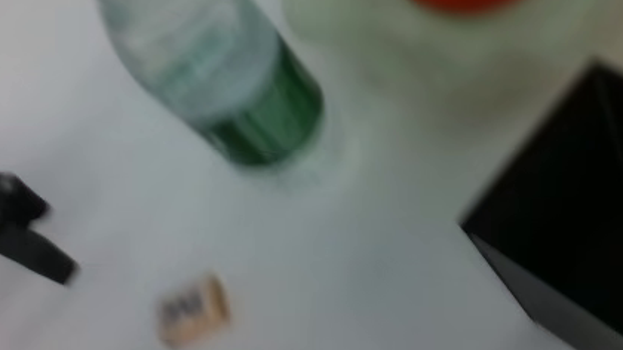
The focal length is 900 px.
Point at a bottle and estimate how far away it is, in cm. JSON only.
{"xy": [187, 33], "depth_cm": 34.9}
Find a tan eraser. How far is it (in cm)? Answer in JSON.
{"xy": [195, 310], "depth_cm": 42.3}
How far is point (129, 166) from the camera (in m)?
0.48
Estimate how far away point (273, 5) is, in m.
0.50
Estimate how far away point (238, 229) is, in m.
0.44
